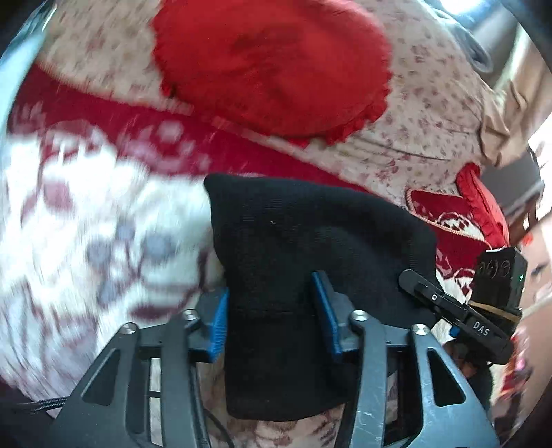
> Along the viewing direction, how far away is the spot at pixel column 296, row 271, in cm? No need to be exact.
The depth is 13 centimetres.
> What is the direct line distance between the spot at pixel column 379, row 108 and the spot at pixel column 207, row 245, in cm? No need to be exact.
39 centimetres or so.
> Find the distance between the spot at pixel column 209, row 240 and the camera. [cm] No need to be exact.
Looks like 17 centimetres.
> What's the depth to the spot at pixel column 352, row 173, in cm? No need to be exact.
It's roughly 44 centimetres from the lens.
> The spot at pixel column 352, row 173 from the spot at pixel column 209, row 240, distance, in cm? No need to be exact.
Roughly 37 centimetres in a straight line.
